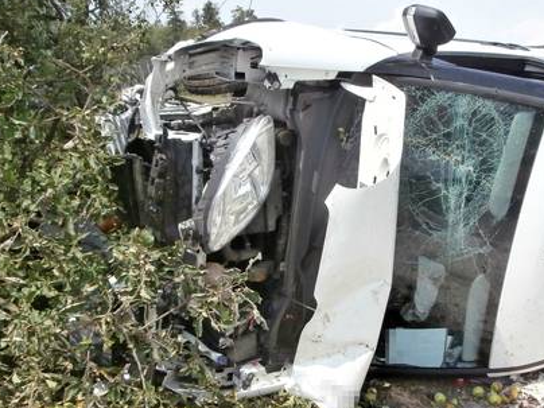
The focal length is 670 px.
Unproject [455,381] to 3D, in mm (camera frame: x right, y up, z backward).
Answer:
(1073, -1038, -3867)

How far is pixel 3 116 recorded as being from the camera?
2972 millimetres

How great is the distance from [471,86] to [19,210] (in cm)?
222

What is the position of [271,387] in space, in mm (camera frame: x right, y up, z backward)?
(-3, -896, -3282)

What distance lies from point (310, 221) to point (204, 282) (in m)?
0.58

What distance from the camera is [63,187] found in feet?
9.61

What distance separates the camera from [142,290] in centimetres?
284

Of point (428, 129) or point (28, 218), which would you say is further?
point (428, 129)

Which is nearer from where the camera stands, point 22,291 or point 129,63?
point 22,291

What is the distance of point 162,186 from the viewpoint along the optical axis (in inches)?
135

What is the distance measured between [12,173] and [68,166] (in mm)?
244

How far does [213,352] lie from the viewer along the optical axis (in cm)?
341

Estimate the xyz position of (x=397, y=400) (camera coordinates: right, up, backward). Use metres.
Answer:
(0.69, -1.08, -3.65)

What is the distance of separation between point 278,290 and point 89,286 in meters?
0.91

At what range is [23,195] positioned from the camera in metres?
2.98

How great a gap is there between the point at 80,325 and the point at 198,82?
5.29 ft

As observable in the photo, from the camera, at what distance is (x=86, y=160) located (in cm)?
300

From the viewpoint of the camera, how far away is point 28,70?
10.5 ft

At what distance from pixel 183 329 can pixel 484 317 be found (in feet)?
5.29

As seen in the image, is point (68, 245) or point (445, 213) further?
point (445, 213)

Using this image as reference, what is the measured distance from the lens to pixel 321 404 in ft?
10.4
